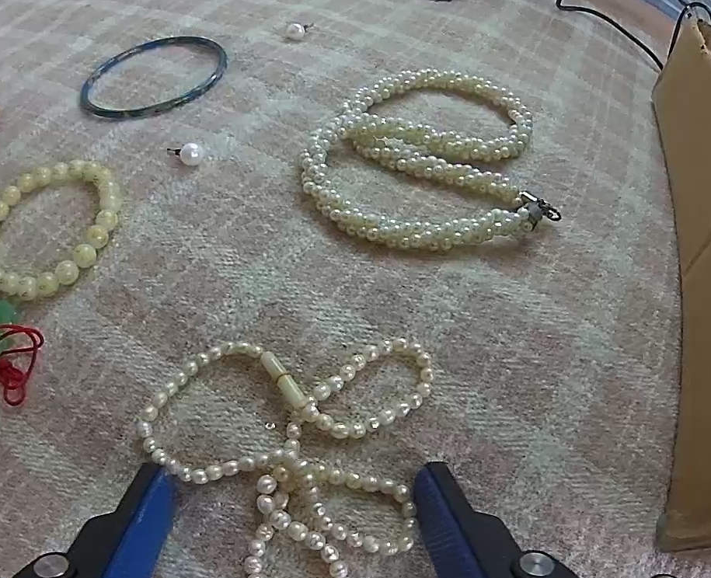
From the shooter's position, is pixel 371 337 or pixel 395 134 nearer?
pixel 371 337

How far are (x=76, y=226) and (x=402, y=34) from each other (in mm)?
179

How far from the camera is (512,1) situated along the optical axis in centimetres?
26.9

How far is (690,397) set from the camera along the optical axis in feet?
0.392

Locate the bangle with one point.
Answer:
[154, 76]

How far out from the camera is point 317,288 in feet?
0.447

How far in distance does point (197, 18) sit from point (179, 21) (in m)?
0.010

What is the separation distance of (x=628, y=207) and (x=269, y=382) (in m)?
0.154

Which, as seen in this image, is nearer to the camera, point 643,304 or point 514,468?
point 514,468

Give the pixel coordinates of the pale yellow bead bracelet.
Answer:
(47, 236)

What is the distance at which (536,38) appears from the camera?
0.241 m

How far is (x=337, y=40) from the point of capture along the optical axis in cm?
21.1

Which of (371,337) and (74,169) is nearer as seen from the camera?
(371,337)

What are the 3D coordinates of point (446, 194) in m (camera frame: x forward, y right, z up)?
(0.162, 0.032, 0.033)

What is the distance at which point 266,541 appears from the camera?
100mm

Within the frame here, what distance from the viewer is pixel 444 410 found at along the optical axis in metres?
0.121

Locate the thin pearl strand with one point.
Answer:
(295, 468)

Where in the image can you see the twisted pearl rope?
(421, 158)

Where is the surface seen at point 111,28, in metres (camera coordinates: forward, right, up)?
(0.217, -0.130, 0.154)

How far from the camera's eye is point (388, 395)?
12.2 centimetres

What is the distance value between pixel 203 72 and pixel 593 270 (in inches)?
7.00
